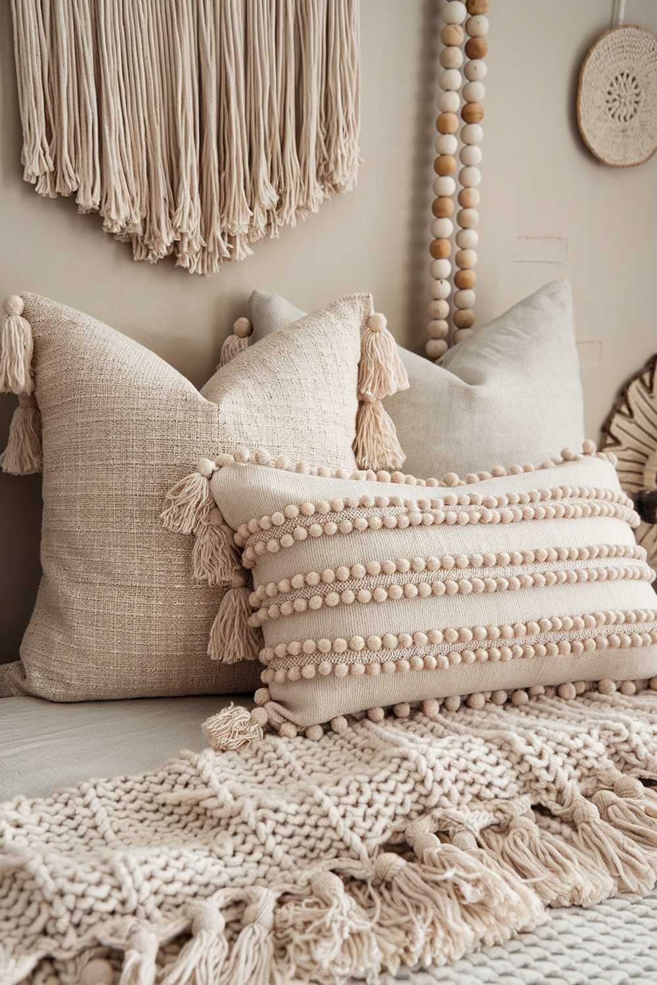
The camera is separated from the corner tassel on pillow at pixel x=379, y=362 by 1.58 m.
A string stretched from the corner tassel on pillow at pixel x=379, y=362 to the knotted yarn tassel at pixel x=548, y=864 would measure 0.65 m.
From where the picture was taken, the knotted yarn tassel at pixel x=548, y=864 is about 1.17 m away.
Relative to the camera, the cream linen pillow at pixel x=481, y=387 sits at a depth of 1.67 m.
